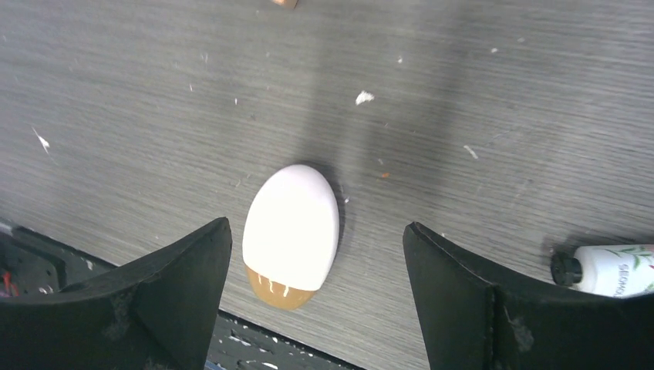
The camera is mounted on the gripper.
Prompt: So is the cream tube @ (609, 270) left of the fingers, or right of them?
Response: right

